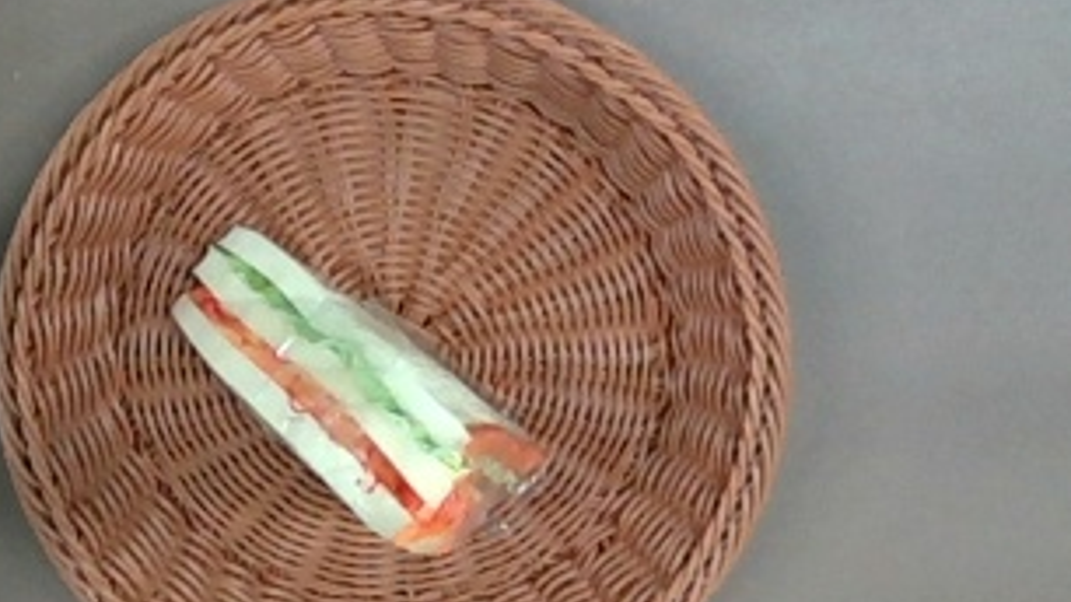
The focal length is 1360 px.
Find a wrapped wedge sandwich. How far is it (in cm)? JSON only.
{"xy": [355, 393], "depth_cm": 45.7}
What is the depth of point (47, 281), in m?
0.50
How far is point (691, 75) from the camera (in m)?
0.53
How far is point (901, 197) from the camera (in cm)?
54.2
